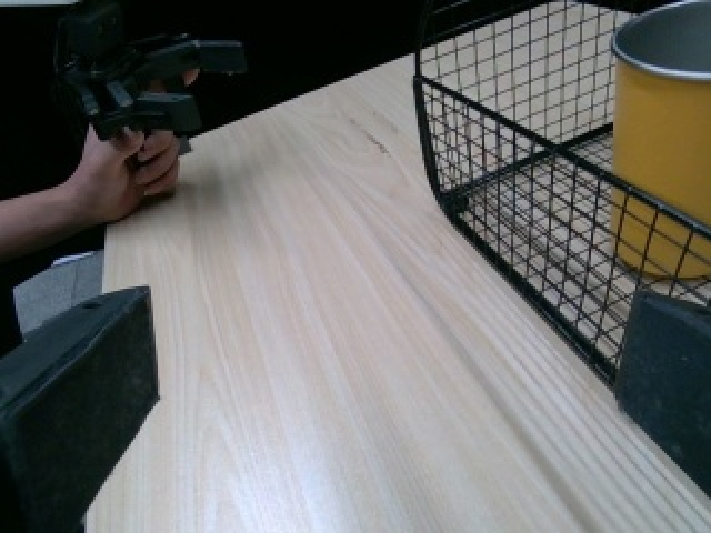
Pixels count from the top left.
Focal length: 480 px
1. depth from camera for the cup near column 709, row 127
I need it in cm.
19.1 centimeters.
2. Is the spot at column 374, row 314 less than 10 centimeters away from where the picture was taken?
Nope.
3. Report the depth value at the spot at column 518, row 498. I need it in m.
0.201 meters.
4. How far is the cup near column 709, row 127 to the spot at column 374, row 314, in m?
0.182 meters.
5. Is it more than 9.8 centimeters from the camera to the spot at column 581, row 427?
Yep.
